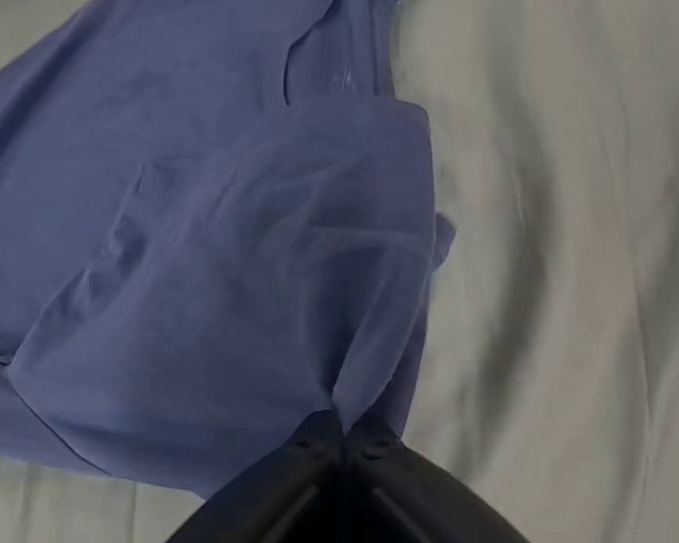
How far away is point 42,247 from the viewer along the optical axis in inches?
10.53

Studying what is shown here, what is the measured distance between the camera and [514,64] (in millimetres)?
209

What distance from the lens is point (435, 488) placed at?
74mm

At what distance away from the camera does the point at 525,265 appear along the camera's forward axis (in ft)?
0.578

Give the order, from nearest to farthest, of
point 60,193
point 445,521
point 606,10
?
point 445,521 → point 606,10 → point 60,193

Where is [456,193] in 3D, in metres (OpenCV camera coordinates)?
(0.053, -0.035, 0.196)

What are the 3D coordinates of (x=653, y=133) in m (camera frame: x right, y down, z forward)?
(0.153, -0.064, 0.175)

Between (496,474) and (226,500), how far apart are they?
0.120 meters

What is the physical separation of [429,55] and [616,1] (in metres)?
0.128

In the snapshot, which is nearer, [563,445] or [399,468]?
[399,468]

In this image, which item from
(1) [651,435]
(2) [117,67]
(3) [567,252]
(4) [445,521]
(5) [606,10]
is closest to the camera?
(4) [445,521]

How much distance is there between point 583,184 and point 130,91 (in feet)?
0.992

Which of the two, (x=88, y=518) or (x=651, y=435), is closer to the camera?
(x=651, y=435)

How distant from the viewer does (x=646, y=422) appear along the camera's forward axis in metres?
0.142

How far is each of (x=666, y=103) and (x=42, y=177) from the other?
416 mm

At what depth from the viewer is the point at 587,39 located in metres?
0.201

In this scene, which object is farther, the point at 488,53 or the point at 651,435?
the point at 488,53

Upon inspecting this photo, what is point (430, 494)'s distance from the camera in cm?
7.2

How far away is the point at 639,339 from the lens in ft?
0.502

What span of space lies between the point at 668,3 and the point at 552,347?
229 mm

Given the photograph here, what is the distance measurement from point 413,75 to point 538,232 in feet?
0.363

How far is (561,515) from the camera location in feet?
0.468

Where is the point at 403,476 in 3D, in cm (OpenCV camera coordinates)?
(1.2, 3.8, 7.7)
